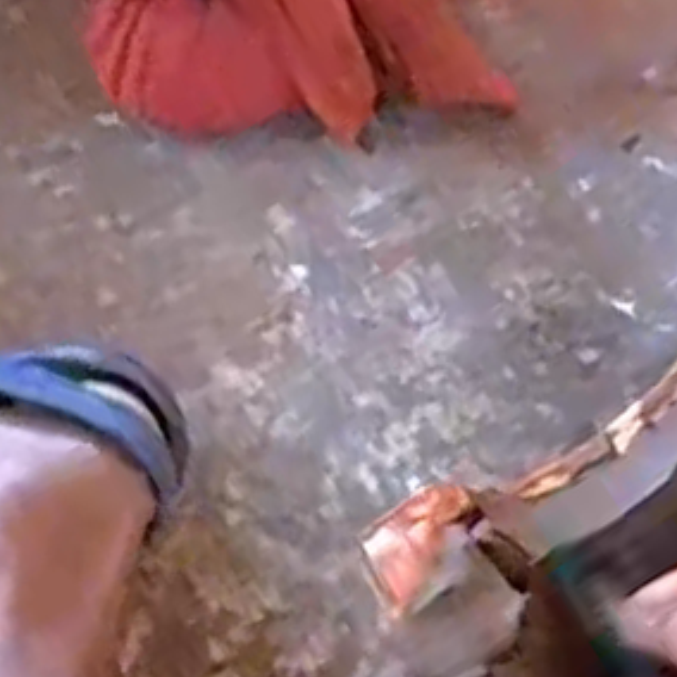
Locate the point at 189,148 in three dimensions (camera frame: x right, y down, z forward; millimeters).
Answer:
(-74, -94, 749)

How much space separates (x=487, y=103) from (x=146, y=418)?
0.870ft

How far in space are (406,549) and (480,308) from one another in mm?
247

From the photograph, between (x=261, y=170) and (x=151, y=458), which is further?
(x=261, y=170)

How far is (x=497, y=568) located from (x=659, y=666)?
63 millimetres

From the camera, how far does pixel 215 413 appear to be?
679 millimetres

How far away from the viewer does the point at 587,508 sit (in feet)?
1.733

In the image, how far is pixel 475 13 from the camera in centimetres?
77.5

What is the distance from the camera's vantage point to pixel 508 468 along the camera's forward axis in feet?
2.138

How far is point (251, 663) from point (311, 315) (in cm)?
17.3

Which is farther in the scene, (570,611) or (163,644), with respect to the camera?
(163,644)

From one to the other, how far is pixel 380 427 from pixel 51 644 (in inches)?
8.45

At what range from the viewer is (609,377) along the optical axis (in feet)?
2.238

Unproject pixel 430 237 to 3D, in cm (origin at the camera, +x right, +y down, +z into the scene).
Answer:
(4.5, -4.9, 72.2)

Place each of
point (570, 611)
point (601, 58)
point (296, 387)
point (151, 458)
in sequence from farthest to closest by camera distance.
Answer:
point (601, 58) → point (296, 387) → point (151, 458) → point (570, 611)

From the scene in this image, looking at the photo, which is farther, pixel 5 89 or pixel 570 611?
pixel 5 89

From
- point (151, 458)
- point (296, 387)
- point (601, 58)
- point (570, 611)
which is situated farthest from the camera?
point (601, 58)

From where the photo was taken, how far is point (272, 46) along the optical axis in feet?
2.376

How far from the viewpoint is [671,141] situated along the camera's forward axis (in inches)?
29.63

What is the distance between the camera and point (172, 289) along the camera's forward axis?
28.13 inches

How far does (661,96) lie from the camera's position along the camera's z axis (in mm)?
769

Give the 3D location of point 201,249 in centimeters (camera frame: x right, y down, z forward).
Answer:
(-6.6, -4.3, 72.4)

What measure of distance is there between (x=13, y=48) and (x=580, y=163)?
0.983 feet
